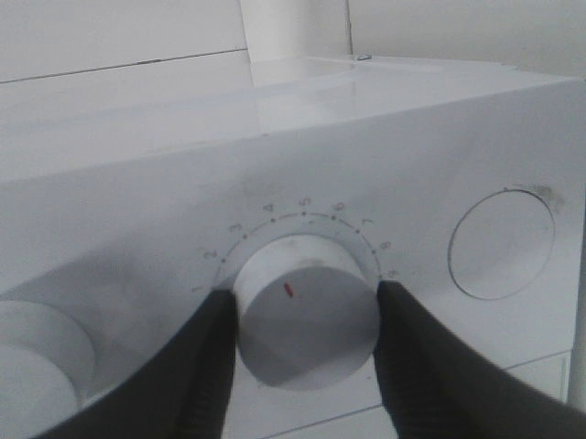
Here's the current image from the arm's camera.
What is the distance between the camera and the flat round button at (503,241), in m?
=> approximately 0.137 m
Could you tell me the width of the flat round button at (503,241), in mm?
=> approximately 36 mm
